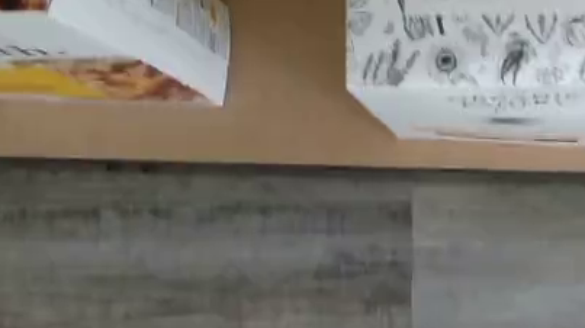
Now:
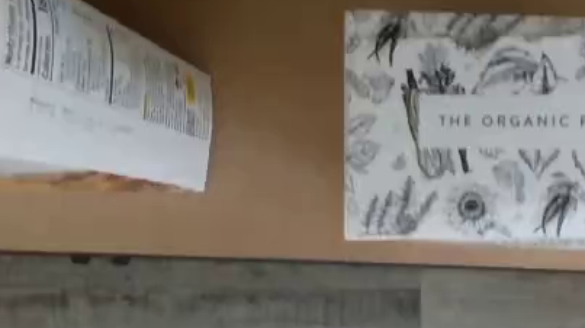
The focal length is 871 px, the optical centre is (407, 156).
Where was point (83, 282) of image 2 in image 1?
[113, 198]
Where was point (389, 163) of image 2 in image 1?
[382, 28]
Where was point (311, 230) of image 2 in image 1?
[316, 138]
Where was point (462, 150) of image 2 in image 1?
[439, 16]
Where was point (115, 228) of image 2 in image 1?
[146, 138]
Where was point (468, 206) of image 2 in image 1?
[443, 61]
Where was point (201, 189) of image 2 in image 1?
[220, 104]
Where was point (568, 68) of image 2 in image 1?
out of view
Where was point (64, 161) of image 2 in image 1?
[118, 45]
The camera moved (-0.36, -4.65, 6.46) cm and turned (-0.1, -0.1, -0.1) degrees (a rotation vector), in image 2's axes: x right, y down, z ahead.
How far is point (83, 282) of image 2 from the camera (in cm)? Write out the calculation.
Match in image 1: (113, 198)
Lens distortion: small
Without the rotation = (113, 198) rotated by (0.1, 0.1, 0.1) degrees = (115, 196)
Parallax in y = 196 − 282 = -86 px
Pixels from centre = 196 − 156 = 40 px
Depth = (focal length × move down − pixels from centre × move ahead) ÷ parallax = (871 × (-4.65) − 40 × 6.46) ÷ (-86) = (-4050.15 − 258.4) ÷ (-86) = -4308.55 ÷ (-86) = 50.1 cm
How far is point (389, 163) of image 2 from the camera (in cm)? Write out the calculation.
Match in image 1: (382, 28)
Lens distortion: small
Without the rotation = (382, 28) rotated by (0.1, 0.1, 0.1) degrees = (384, 26)
Parallax in y = 26 − 163 = -137 px
Pixels from centre = 26 − 156 = -130 px
Depth = (focal length × move down − pixels from centre × move ahead) ÷ parallax = (871 × (-4.65) − (-130) × 6.46) ÷ (-137) = (-4050.15 − (-839.8)) ÷ (-137) = -3210.35 ÷ (-137) = 23.4 cm
